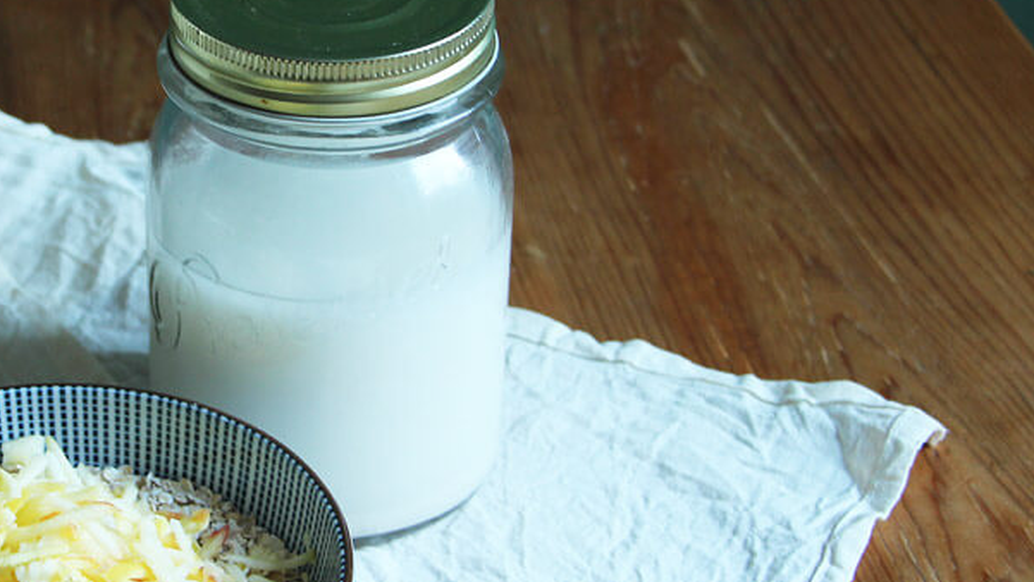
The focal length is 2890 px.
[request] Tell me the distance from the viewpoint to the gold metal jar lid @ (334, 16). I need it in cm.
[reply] 65.3
